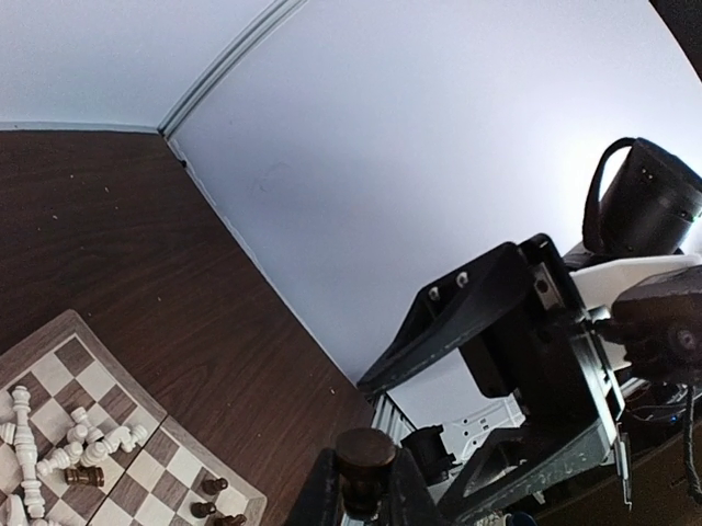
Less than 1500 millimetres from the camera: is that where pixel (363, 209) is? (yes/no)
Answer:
Yes.
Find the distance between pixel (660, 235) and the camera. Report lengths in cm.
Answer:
~15.3 centimetres.
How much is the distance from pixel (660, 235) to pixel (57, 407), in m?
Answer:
~0.439 metres.
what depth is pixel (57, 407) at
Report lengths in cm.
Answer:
~22.2 centimetres.
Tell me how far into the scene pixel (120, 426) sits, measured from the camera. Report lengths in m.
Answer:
~0.247 metres.
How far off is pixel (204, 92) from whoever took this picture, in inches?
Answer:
~25.5 inches.
